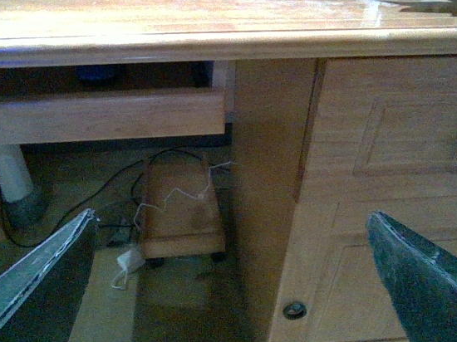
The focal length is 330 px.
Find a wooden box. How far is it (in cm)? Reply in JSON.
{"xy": [181, 206], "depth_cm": 110.1}
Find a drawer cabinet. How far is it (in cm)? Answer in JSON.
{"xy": [376, 194], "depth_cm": 42.5}
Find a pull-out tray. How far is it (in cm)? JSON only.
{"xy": [77, 116], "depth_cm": 33.5}
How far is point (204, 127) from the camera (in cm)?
35.3
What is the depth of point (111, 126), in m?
0.343
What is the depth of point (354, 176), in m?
0.408
